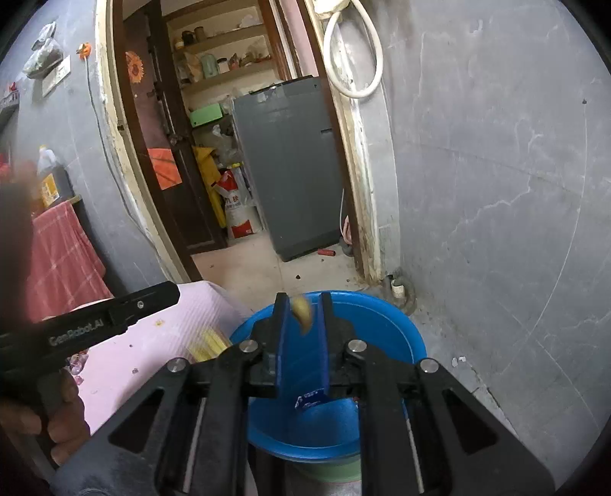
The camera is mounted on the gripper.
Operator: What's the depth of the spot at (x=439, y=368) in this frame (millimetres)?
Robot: around 61 millimetres
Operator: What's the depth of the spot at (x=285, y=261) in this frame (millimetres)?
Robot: around 1247 millimetres
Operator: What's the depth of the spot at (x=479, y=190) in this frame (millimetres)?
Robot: around 380 millimetres
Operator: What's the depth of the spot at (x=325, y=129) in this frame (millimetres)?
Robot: around 984 millimetres
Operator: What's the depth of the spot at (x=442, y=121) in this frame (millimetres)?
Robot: around 411 millimetres
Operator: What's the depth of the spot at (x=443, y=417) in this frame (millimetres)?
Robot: around 41 millimetres
